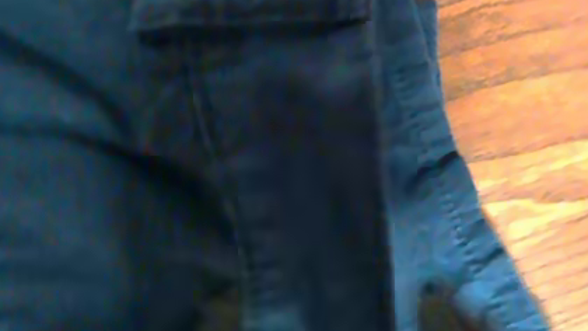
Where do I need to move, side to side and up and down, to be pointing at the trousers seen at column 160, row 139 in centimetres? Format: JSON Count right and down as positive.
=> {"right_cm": -5.6, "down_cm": -0.6}
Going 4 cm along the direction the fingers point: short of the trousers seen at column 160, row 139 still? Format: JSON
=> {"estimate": true}
